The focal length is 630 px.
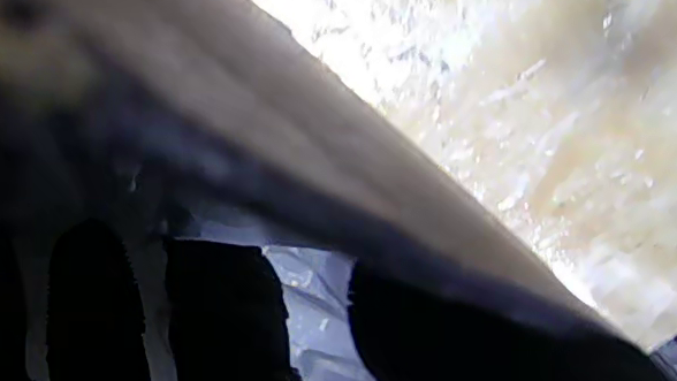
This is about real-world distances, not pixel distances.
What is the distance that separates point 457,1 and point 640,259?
1.216 feet

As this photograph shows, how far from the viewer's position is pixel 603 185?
431mm

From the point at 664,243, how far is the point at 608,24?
291 millimetres

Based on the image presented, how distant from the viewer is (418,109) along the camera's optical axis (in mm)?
291

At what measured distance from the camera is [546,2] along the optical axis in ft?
0.94

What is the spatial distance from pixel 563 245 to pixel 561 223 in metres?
0.04

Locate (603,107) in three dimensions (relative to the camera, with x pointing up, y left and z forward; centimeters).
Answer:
(4.0, -12.5, 36.8)

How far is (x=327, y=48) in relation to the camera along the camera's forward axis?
0.784ft

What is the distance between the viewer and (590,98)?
35.4cm

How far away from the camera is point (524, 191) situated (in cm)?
38.8

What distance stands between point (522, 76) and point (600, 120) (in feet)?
0.27

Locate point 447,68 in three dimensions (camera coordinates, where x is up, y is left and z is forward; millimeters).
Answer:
(48, -40, 282)

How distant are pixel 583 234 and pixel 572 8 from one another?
208mm

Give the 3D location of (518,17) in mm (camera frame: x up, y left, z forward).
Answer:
(67, -66, 284)

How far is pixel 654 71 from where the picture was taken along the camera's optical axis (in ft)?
1.21

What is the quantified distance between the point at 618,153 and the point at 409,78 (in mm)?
186

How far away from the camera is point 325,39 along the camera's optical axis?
0.773ft

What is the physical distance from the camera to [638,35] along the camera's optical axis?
1.105ft
